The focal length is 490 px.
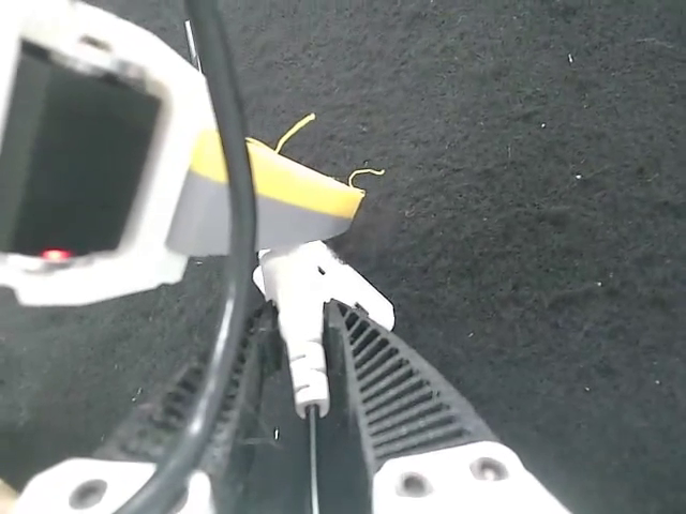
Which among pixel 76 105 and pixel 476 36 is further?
pixel 476 36

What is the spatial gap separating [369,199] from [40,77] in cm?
14.8

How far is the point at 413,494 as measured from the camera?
0.246ft

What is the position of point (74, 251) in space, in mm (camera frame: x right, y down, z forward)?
(-45, 0, 83)

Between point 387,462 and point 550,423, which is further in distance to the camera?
point 550,423

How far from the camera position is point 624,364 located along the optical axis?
170 mm

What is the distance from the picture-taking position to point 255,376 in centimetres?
10.2

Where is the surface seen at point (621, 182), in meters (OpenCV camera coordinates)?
(0.115, -0.027, 0.198)

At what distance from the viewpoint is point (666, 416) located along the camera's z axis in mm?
163

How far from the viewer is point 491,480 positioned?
77 mm

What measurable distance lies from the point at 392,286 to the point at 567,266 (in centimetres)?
6.7

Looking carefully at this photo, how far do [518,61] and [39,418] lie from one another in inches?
9.92

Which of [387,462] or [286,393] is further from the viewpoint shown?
[286,393]

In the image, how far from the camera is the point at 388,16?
247 millimetres

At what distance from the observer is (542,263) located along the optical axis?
0.19 metres

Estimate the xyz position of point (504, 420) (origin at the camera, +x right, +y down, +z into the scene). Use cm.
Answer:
(5.7, 5.9, 16.8)

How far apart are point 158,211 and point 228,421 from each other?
40mm

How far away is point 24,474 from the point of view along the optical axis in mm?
177

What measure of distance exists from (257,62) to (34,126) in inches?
7.39

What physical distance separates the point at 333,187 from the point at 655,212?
0.14m

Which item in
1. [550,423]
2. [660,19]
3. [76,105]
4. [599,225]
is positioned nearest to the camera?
[76,105]

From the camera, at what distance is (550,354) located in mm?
174

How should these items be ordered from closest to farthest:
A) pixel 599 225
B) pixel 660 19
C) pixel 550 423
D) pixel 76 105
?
1. pixel 76 105
2. pixel 550 423
3. pixel 599 225
4. pixel 660 19
